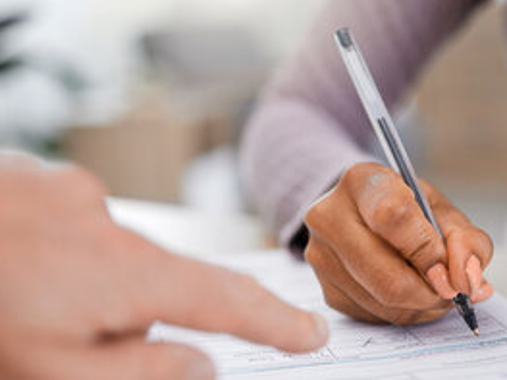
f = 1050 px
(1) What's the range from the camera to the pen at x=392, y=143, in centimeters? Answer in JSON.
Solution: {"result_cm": 41.9}
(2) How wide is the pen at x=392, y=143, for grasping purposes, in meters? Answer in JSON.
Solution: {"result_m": 0.007}
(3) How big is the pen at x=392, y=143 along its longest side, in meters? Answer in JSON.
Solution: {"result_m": 0.132}
